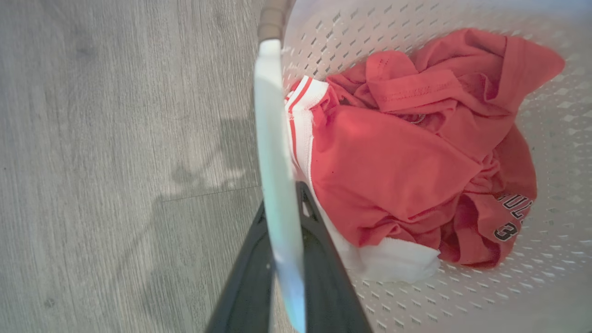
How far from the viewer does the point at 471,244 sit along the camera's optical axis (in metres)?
0.185

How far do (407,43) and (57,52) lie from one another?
0.338 m

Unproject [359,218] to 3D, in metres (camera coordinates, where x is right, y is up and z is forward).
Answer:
(0.051, -0.047, 0.181)

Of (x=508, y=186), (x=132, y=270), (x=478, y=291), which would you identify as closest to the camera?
(x=478, y=291)

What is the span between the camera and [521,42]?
0.546 feet

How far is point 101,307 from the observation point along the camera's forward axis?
0.699 feet

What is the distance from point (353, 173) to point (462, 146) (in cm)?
9.1

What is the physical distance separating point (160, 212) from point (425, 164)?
9.69 inches

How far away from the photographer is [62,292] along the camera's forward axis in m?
0.208

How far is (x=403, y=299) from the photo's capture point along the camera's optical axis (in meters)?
0.164

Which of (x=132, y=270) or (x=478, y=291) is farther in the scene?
(x=132, y=270)

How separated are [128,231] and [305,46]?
23.6 cm

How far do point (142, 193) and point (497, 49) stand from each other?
0.339 metres

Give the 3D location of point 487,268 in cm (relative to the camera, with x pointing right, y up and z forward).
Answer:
(15.8, -8.9, 17.9)

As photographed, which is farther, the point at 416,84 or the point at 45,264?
the point at 45,264

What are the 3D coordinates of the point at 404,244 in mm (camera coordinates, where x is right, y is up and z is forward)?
(88, -68, 180)

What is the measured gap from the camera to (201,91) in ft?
0.774

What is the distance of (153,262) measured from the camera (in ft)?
0.728

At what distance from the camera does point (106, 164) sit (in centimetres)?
21.9

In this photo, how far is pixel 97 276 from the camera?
214 mm

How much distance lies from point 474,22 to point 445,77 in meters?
0.056

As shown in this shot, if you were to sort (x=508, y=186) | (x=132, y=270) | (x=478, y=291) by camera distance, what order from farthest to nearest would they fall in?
(x=132, y=270)
(x=508, y=186)
(x=478, y=291)

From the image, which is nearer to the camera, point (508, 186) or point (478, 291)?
point (478, 291)
